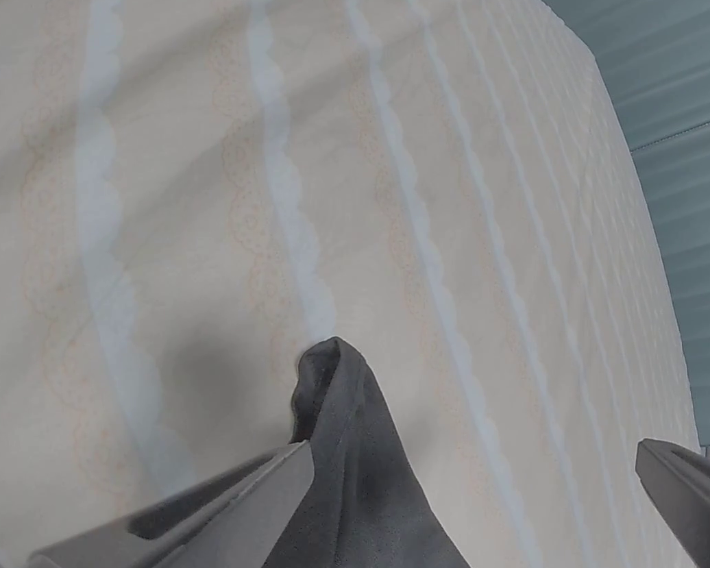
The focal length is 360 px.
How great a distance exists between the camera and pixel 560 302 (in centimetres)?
29.0

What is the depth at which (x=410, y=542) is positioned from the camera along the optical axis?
14.6 cm

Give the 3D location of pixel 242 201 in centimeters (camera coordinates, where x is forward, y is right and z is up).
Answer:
(14.8, -4.7, 3.3)

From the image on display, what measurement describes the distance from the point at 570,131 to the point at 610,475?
1.538 feet

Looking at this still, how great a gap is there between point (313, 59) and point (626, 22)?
1428 mm

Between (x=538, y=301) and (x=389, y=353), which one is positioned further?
(x=538, y=301)

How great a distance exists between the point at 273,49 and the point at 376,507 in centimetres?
22.1

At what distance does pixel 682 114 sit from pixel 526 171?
1134 mm

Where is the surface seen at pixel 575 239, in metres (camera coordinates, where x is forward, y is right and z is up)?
(0.345, 0.244, 0.051)

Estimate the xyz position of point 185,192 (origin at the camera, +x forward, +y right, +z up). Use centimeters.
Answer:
(13.5, -6.6, 3.4)

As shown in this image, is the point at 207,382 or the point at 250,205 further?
the point at 250,205

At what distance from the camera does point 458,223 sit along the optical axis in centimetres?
22.4

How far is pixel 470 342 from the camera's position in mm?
208

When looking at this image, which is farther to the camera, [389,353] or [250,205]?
[389,353]

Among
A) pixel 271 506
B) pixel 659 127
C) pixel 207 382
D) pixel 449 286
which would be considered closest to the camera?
pixel 271 506

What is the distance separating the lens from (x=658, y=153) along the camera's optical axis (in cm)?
88.7

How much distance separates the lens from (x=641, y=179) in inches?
37.69

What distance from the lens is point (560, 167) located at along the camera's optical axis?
1.193 feet

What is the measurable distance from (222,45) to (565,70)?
64.2cm

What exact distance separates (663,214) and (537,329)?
46.27 inches

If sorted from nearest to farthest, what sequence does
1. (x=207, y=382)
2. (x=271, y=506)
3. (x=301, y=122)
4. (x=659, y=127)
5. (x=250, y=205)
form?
1. (x=271, y=506)
2. (x=207, y=382)
3. (x=250, y=205)
4. (x=301, y=122)
5. (x=659, y=127)

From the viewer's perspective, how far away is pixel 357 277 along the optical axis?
6.81 inches

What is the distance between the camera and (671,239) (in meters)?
0.92
